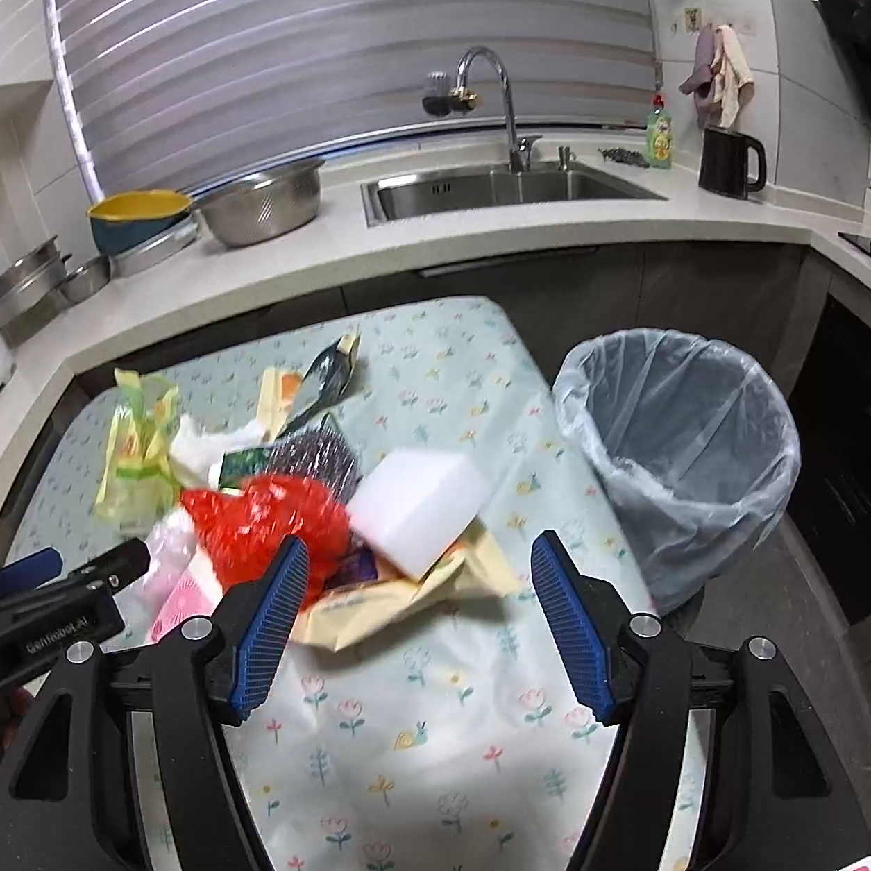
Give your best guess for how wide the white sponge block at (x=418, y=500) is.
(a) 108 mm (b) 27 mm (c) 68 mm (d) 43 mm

c

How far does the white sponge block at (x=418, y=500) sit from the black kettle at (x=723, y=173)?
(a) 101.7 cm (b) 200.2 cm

a

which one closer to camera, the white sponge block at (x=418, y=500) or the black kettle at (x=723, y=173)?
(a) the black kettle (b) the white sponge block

b

